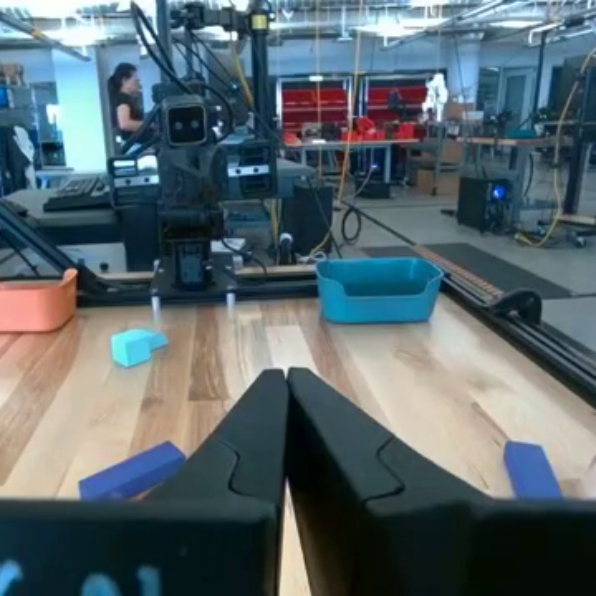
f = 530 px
If I wanted my jaws lined up with the blue block at (535, 485), how far would I slide sideways? Report lengths in mm. Roughly is fine.
Answer:
right by 192 mm
Say whether I should move up or down, in my camera's view, to point at the blue block at (535, 485).
Answer:
down
How far ahead of your fingertips is the blue block at (535, 485), counting only the way the gripper faces? Report lengths in mm. Roughly is fine.
Answer:
about 196 mm
